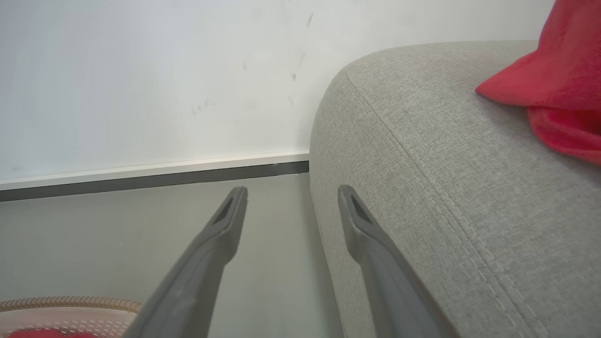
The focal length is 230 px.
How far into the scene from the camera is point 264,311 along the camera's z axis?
375 millimetres

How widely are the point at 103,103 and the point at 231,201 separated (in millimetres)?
513

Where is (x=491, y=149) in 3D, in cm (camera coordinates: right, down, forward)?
(11.3, -2.2, 13.3)

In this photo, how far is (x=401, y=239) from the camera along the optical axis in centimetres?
14.6

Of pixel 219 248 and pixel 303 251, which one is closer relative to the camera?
pixel 219 248

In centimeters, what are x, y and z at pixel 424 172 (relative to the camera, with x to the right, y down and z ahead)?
(7.9, -0.9, 14.7)

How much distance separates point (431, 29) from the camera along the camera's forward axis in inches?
15.27

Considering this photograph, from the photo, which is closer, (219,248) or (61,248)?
(219,248)

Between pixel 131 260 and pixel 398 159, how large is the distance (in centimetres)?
52.2

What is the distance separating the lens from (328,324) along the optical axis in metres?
0.356

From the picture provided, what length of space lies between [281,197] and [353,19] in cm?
37.4

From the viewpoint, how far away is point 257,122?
48.6cm

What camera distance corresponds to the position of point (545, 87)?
0.115 m

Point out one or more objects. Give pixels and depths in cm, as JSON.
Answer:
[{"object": "basket", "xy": [71, 303], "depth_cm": 25.0}, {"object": "skirting board", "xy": [141, 171], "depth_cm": 53.9}, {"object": "seat", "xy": [423, 164], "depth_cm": 15.0}, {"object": "pale wall", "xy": [141, 70], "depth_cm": 39.5}]

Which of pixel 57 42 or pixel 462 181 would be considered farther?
pixel 57 42

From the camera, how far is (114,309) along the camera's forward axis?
0.252 metres

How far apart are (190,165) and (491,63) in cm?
55.4

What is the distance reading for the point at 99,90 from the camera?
1.349 ft
